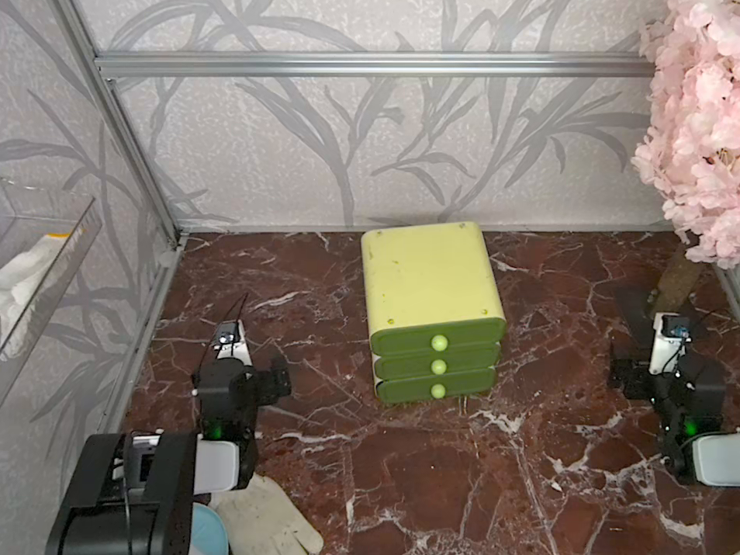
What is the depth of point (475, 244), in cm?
91.3
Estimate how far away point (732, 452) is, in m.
0.63
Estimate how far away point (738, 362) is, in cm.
103.0
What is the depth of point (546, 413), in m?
0.96
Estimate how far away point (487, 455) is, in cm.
91.9
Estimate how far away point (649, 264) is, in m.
1.19
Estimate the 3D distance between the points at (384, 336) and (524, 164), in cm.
53.5
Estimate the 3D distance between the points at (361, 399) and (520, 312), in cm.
34.8
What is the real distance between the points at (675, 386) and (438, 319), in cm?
32.9
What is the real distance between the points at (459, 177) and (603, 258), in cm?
34.6
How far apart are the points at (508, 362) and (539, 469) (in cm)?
19.9
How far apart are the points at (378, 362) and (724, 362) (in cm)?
63.5
